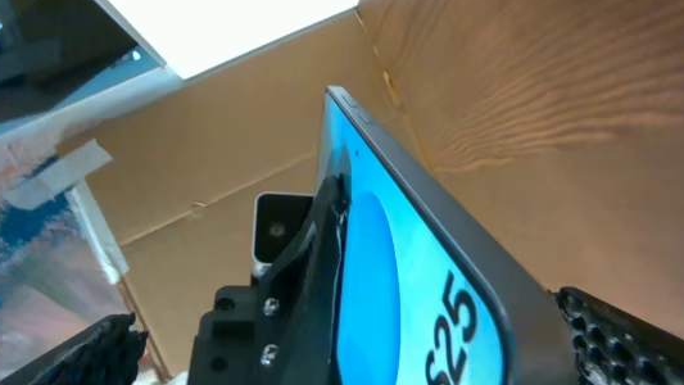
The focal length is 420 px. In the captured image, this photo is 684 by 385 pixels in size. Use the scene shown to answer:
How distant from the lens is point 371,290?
0.097m

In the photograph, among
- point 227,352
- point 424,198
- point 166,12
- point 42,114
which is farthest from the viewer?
point 42,114

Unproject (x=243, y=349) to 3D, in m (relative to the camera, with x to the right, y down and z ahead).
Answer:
(-0.039, 0.061, 0.162)

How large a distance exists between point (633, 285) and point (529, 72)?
0.217 m

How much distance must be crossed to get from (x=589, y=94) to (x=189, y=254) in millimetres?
612

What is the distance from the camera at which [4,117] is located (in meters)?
0.662

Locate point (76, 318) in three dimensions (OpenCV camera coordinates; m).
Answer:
(-0.439, 0.209, 0.672)

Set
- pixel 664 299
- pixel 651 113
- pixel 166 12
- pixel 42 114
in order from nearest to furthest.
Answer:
1. pixel 651 113
2. pixel 664 299
3. pixel 166 12
4. pixel 42 114

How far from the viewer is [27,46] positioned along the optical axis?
0.594 meters

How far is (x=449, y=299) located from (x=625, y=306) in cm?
44.7

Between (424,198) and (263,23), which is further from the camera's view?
(263,23)

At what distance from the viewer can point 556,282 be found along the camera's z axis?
0.523 metres

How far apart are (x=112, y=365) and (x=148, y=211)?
2.179 ft

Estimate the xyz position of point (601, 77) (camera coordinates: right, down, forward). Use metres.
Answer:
(0.194, -0.086, 0.315)

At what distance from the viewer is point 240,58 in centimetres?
72.3

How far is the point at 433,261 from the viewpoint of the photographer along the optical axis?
0.067 meters

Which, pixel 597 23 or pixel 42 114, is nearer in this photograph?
pixel 597 23

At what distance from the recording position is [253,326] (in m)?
0.163

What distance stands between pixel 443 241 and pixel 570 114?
0.359 meters

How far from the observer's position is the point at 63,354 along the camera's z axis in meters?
0.073

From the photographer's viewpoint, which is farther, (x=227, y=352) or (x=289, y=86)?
(x=289, y=86)

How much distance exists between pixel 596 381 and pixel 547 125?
0.374 m

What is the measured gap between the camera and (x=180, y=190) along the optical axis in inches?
27.53
